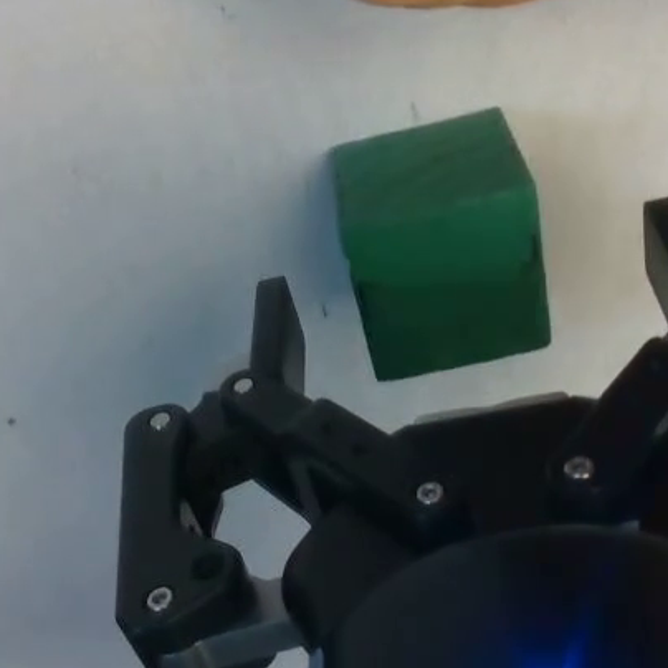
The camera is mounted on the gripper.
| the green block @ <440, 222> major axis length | 6.7 centimeters. |
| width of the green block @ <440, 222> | 4.7 centimeters. |
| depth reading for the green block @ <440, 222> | 24.4 centimeters. |
